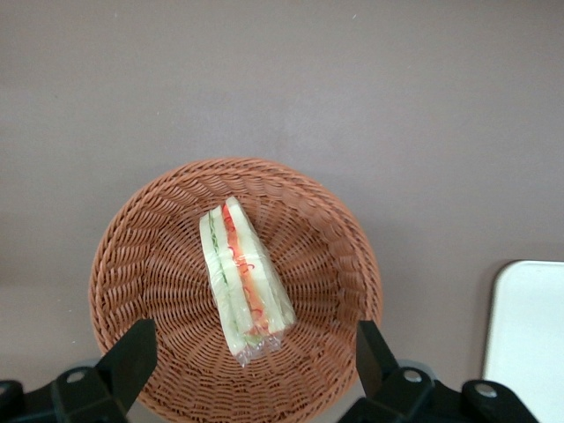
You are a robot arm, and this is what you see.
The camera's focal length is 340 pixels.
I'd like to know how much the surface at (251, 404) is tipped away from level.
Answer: About 54 deg.
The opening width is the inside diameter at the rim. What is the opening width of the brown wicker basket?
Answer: About 26.1 centimeters.
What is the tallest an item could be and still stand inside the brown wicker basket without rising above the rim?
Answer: About 4.5 centimeters.
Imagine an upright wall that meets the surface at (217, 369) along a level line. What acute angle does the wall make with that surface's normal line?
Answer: About 4 deg.
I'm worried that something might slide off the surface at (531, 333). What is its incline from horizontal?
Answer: About 0 deg.
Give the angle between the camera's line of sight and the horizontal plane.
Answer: About 84 deg.
